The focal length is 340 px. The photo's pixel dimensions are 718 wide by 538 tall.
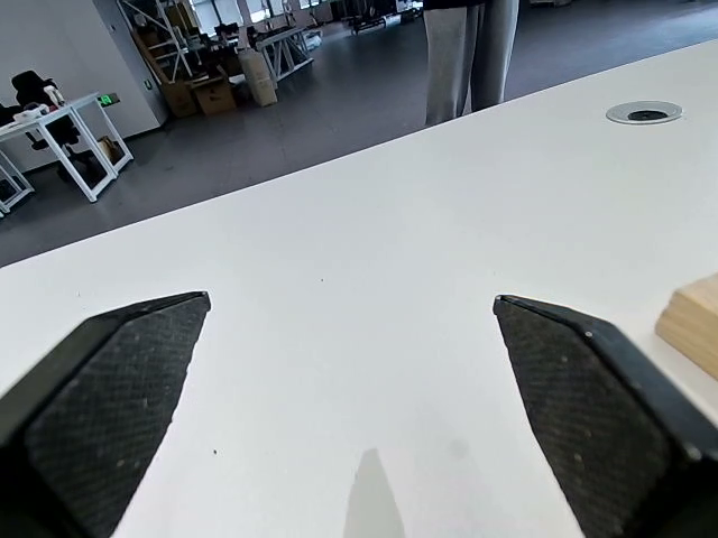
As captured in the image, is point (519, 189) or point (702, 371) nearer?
point (702, 371)

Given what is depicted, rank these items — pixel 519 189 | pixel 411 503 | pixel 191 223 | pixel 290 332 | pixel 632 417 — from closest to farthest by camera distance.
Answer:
1. pixel 632 417
2. pixel 411 503
3. pixel 290 332
4. pixel 519 189
5. pixel 191 223

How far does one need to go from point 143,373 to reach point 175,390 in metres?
0.014

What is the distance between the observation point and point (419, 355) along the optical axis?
0.562ft

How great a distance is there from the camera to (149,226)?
1.207 feet

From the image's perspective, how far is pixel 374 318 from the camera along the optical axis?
0.646 ft

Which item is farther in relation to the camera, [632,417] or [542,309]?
[542,309]

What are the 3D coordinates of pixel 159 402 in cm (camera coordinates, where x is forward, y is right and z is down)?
(7.4, -4.3, 2.5)

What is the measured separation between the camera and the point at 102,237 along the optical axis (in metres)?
0.374

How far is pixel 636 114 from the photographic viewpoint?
31.3 centimetres

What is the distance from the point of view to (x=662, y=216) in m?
0.206

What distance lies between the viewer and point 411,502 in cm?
12.4

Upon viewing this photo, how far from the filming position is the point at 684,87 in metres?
0.335

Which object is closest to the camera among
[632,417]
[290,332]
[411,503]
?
[632,417]

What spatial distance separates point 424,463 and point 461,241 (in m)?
0.148

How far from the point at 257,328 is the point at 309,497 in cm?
10.6

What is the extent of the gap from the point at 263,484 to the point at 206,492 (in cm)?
2.5

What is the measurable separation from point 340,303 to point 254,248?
0.379 ft

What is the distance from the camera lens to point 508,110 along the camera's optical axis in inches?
15.26

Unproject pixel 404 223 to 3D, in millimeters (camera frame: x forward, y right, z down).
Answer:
(265, 36, -50)

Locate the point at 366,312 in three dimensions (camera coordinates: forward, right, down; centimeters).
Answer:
(20.2, 0.4, 1.5)

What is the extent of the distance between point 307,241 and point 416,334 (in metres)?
0.135
